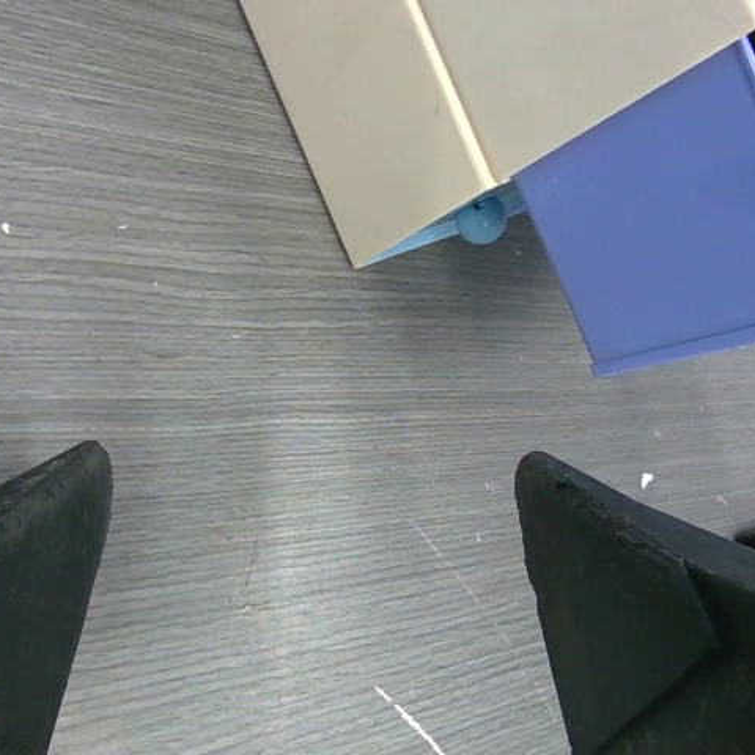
Project the fingertip-to-drawer near (697, 258) vector onto the approach axis: how long is it? I need it in centimetres. Write numbers in words. Answer: Five centimetres
Determine the left-right offset of the drawer near (697, 258) from the fingertips. I need it in centimetres. Write numbers in words. Answer: Ten centimetres to the right
